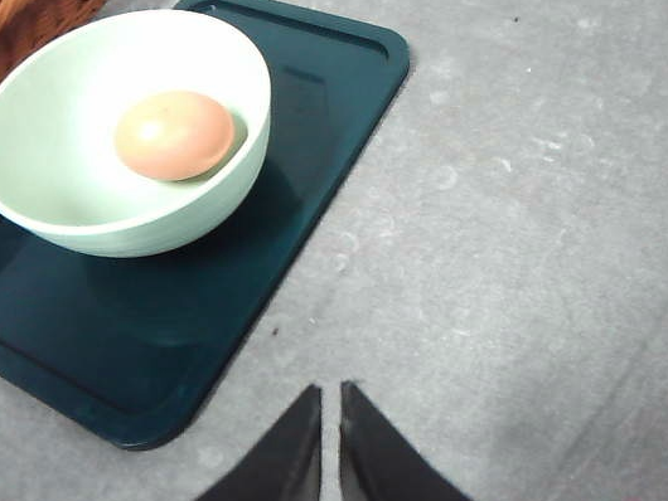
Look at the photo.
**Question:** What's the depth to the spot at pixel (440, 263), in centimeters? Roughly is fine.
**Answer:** 27 centimeters

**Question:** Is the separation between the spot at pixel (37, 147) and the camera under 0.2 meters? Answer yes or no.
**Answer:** No

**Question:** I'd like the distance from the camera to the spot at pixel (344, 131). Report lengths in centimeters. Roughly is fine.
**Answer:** 31 centimeters

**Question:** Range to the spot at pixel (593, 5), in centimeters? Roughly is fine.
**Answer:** 35 centimeters

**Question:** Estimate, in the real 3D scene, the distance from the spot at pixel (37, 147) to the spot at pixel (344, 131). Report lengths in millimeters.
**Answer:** 151 millimeters

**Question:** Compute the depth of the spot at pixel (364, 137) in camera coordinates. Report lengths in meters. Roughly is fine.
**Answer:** 0.30 meters

